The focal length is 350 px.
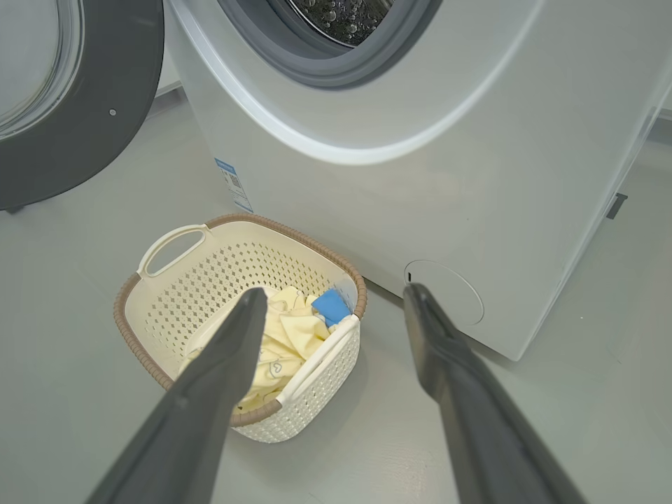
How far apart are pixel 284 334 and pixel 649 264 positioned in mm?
565

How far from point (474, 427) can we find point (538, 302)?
31.9cm

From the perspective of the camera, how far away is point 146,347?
0.398 meters

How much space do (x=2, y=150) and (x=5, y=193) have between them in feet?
0.191

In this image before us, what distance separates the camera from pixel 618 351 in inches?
17.42

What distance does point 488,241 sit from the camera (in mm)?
330

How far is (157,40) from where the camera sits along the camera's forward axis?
0.431 metres

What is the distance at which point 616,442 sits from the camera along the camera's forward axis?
37.4cm

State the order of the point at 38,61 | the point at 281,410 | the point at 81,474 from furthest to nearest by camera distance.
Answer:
the point at 81,474
the point at 38,61
the point at 281,410

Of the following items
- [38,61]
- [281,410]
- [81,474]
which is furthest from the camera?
[81,474]

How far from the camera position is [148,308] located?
463 millimetres

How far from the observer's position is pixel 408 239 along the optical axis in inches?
16.31

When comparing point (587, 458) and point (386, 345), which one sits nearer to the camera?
point (587, 458)

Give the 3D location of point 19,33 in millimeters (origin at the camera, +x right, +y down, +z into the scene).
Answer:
(-332, -230, 347)

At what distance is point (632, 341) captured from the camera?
0.448 m

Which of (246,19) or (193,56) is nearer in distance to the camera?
(246,19)

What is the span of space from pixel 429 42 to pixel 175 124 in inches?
43.74

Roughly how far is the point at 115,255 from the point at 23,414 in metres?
0.325

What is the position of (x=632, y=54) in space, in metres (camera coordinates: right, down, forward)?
(0.159, -0.106, 0.180)

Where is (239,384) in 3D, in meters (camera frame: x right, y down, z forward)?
(-0.024, 0.033, 0.087)

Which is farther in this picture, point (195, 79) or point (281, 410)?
point (195, 79)

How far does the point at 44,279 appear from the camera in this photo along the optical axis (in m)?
0.703

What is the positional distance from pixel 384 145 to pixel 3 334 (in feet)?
2.466
